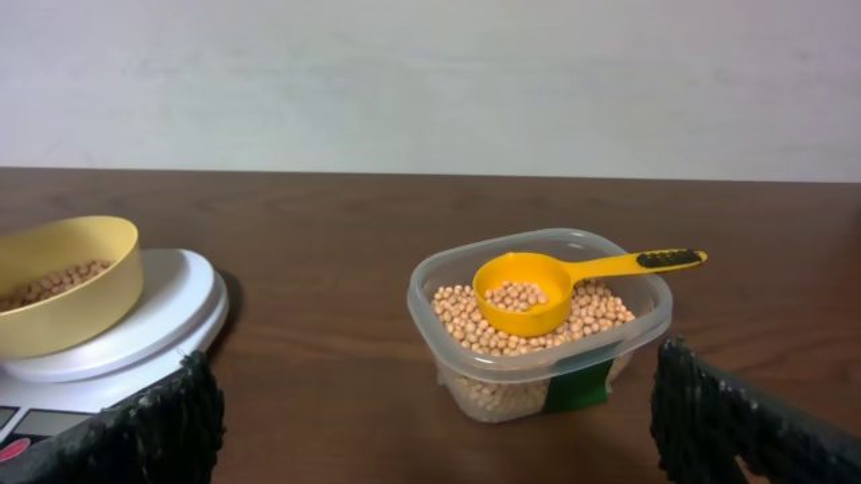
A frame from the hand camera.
Q: my fingertips and the yellow scoop: how far apart (cm)? Roughly is fine.
A: 23
Q: Given the gripper's current pointing direction, how far ahead of the fingertips is the pale yellow bowl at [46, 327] (cm)? Roughly is fine.
A: 14
Q: sideways offset the pale yellow bowl vs gripper
In cm, please. Roughly is fine. Count right as positive.
A: -23
